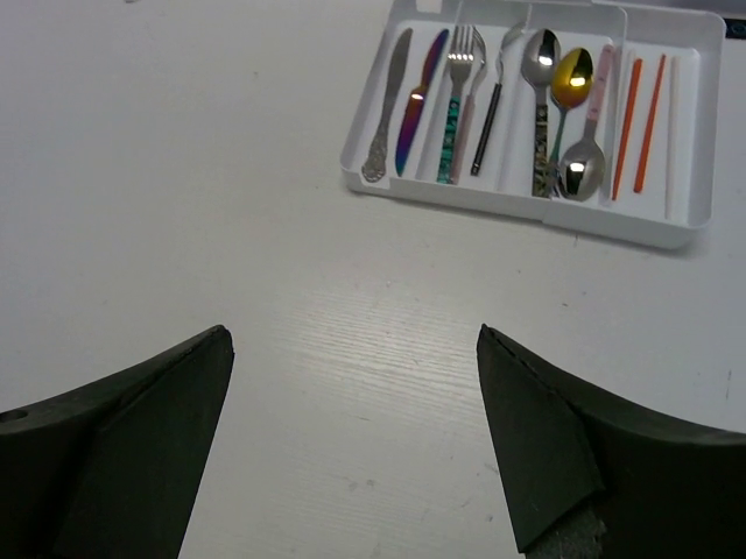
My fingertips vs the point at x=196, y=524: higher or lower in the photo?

higher

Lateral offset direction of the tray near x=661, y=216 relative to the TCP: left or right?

right

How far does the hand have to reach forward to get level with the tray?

~24.9 centimeters

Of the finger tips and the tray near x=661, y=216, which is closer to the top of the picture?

the tray near x=661, y=216

